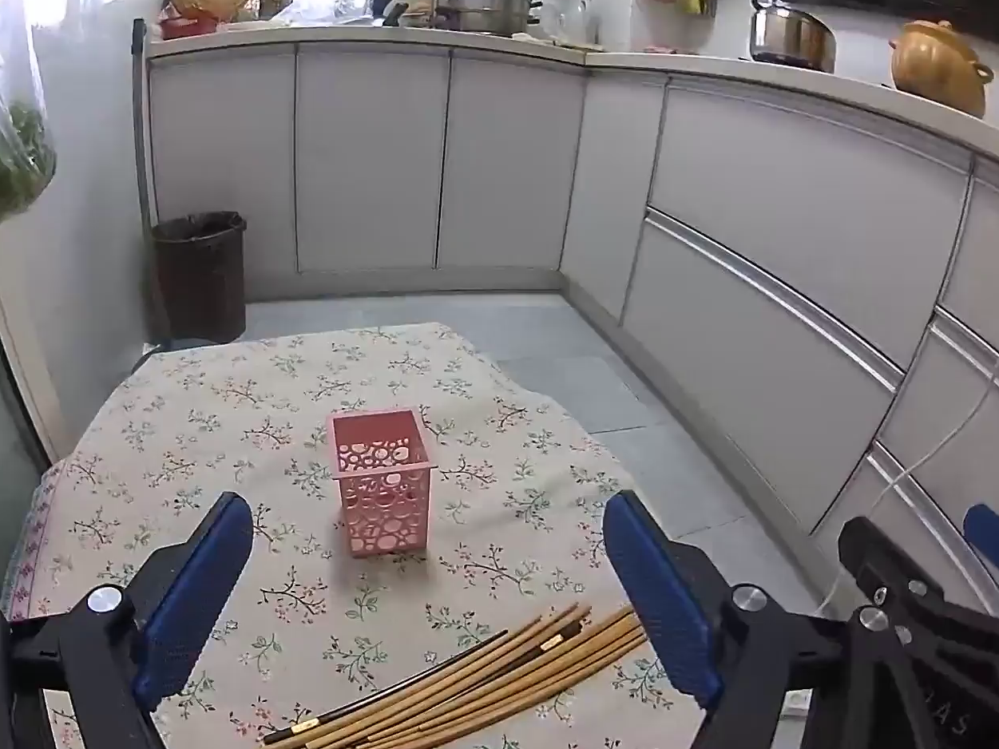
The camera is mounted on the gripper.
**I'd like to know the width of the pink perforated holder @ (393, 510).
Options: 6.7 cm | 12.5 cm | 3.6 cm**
6.7 cm

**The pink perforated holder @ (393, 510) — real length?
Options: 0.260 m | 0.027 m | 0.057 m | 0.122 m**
0.122 m

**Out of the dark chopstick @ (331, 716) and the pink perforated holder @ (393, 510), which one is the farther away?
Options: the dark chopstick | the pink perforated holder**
the pink perforated holder

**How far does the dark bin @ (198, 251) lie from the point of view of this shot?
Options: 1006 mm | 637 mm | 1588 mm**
1006 mm

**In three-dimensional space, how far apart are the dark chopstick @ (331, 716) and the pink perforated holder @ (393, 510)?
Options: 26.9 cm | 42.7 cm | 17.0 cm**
17.0 cm

